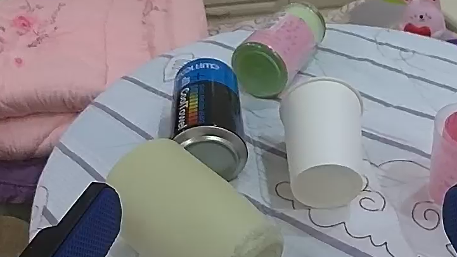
The white paper cup is roughly 6 cm across.
Looking through the camera, the pale green roll is about 20 cm away.
Physically, the white paper cup is about 10 cm in length.
The straight-line distance between the white paper cup near [321, 109] and the blue-and-black can near [208, 129] is 9 cm.
The blue-and-black can has a depth from the camera of 29 cm.
